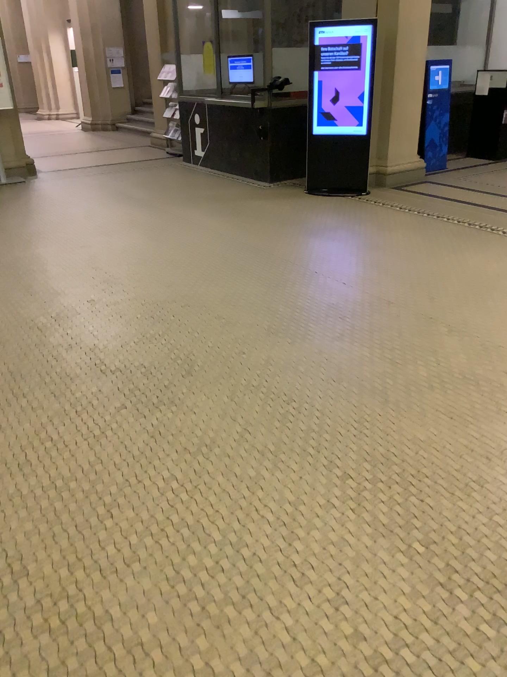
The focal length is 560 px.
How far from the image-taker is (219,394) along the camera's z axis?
274 cm

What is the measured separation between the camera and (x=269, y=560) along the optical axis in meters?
1.80

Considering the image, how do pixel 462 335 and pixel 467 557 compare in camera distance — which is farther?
pixel 462 335

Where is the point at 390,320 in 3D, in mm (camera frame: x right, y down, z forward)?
(859, -69, 3477)

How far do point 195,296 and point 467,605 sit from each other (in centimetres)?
268

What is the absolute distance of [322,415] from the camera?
8.39 ft

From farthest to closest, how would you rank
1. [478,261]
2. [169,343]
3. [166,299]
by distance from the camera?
[478,261]
[166,299]
[169,343]

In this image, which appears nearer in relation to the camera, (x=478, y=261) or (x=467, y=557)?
(x=467, y=557)

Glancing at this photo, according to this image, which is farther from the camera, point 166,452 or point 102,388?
point 102,388

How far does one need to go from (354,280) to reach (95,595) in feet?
9.66

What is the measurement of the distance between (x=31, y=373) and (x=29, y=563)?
1.33 meters

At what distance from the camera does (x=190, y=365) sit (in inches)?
119

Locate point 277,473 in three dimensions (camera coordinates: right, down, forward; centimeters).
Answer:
(10, 56, 219)

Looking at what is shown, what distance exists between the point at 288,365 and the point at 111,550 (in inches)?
55.8

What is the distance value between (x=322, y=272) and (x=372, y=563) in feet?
9.03

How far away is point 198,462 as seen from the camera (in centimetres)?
227

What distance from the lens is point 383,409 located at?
8.46ft

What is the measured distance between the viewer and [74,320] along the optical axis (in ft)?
11.7

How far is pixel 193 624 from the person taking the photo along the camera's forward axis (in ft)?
5.26

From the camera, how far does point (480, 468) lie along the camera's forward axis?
2184 millimetres

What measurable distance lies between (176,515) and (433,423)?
47.0 inches

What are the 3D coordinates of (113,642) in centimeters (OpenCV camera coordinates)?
(-39, 87, 156)

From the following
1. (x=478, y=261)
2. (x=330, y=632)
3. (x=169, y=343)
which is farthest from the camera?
(x=478, y=261)
